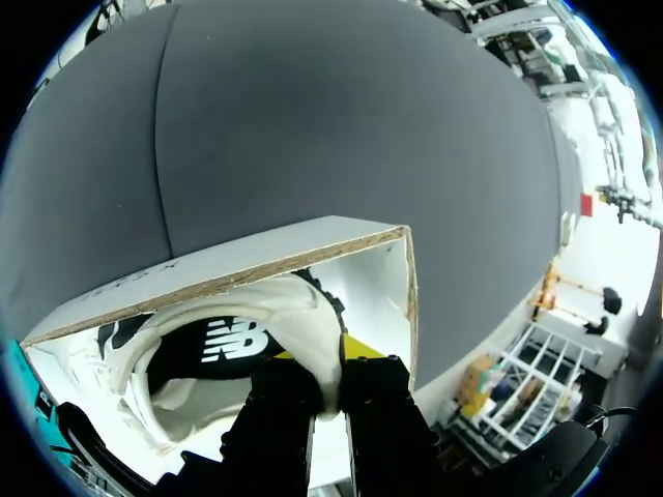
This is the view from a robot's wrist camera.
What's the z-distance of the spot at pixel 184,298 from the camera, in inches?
About 2.9 inches
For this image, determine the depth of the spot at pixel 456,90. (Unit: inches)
About 8.7 inches
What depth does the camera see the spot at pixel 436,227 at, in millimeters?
About 246 millimeters
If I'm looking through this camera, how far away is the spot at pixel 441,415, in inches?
About 77.2 inches
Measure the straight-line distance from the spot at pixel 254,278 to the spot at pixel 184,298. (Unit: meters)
About 0.032 meters
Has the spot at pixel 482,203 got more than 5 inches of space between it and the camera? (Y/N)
Y
